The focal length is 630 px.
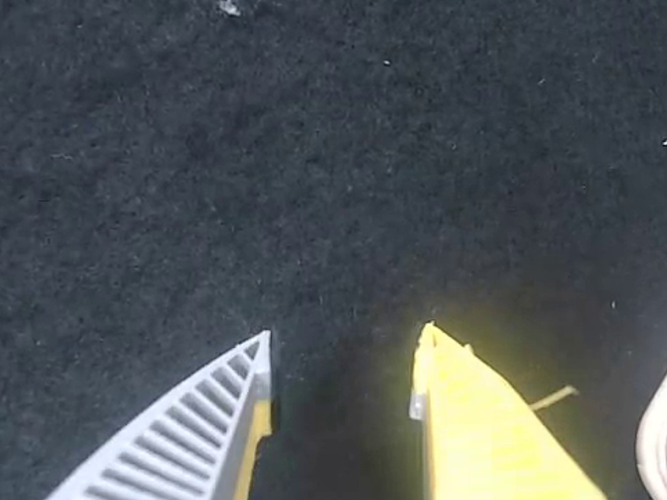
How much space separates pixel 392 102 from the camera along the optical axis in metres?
0.188

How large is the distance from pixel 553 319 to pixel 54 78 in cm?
15.3

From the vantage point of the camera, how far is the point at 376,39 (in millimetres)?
193

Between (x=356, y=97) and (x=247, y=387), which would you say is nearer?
(x=247, y=387)

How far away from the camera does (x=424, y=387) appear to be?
12.1 cm

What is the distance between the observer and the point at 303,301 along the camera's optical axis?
0.167 meters

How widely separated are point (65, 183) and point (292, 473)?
96mm

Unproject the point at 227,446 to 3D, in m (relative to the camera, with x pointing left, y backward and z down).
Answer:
(0.016, -0.093, 0.029)

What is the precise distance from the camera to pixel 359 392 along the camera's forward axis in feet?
0.534

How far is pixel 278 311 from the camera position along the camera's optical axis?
0.544ft

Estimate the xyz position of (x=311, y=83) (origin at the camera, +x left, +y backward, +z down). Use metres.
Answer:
(0.006, -0.186, -0.049)

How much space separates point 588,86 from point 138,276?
14.7cm

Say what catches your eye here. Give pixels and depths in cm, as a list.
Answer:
- black table (470, 105): 19.1 cm

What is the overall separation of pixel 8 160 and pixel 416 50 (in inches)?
4.71

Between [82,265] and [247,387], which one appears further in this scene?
[82,265]

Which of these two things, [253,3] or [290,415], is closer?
[290,415]

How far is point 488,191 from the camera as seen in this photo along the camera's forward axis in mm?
184

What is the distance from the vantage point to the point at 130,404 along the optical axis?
15.5 cm
